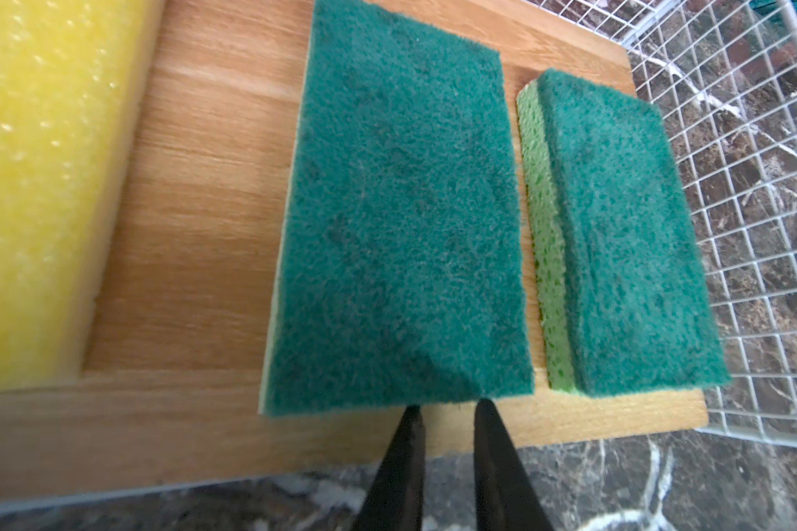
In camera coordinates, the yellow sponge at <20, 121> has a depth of 7.4 centimeters.
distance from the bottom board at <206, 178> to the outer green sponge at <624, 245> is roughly 13.9 centimeters
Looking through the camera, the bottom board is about 10.3 centimeters away.
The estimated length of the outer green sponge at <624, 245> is 11.4 centimeters.
